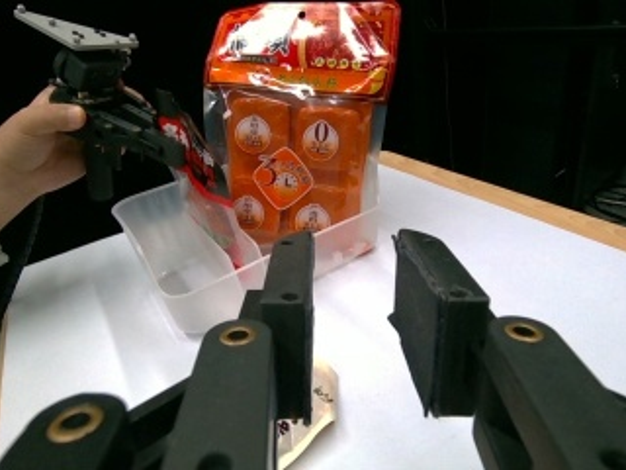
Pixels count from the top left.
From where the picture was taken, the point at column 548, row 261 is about 38.4 centimetres away.
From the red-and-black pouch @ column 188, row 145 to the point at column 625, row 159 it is 203.9 centimetres.
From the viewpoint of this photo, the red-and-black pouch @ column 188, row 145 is 37.0 centimetres away.
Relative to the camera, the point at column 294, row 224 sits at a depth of 43.1 centimetres.
